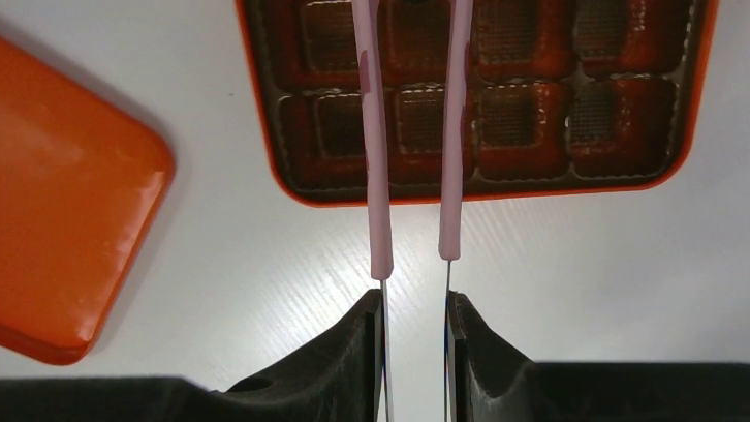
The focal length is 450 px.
Drag the orange compartmented box at (584, 82) horizontally toward the nearest side edge of the frame. Which of its sides is at the front, right or left?
=> Right
If the orange lid gets towed away from the middle of the image, which side goes last, right or left?
=> Right
